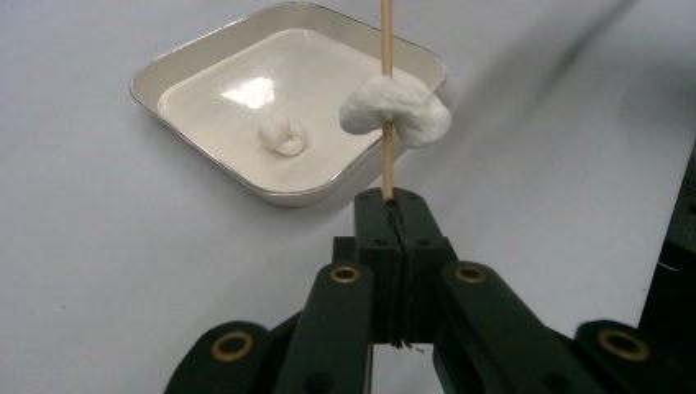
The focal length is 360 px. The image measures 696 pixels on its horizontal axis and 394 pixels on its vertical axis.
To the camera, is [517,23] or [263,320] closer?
[263,320]

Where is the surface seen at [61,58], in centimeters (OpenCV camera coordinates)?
(-20.6, -10.0, 25.3)

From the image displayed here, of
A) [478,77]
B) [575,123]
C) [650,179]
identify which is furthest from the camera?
[478,77]

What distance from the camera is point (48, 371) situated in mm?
129

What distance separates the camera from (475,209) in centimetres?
17.7

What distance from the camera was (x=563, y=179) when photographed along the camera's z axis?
0.620ft

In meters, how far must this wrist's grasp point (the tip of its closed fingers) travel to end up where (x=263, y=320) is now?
0.066

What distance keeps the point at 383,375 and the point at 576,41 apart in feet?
0.950

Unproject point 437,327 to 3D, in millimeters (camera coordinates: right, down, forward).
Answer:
(18, 27, 73)

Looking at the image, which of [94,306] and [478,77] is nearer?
[94,306]

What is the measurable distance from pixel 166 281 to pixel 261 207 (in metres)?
0.052

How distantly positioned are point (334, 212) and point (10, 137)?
19.4cm

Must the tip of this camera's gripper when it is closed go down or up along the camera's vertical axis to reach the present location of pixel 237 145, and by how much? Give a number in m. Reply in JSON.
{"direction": "up", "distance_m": 0.036}

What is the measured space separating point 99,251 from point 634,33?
397 mm

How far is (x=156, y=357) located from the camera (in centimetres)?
13.3

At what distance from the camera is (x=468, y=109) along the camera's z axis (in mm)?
224

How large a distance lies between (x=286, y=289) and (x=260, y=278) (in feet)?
0.042

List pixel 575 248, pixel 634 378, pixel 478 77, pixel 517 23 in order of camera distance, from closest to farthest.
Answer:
pixel 634 378
pixel 575 248
pixel 478 77
pixel 517 23

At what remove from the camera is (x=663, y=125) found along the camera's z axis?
216 millimetres

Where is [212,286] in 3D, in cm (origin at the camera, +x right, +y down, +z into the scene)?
(-5.7, 3.8, 15.0)

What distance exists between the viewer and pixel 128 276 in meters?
0.152

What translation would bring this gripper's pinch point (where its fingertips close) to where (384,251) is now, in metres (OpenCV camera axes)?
(-0.002, 0.004, -0.036)

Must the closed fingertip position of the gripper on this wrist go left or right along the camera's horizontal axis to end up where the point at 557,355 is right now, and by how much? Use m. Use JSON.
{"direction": "right", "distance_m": 0.020}

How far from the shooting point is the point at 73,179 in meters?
0.185

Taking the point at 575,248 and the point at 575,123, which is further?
the point at 575,123

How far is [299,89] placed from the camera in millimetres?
231

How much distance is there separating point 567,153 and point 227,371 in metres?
0.212
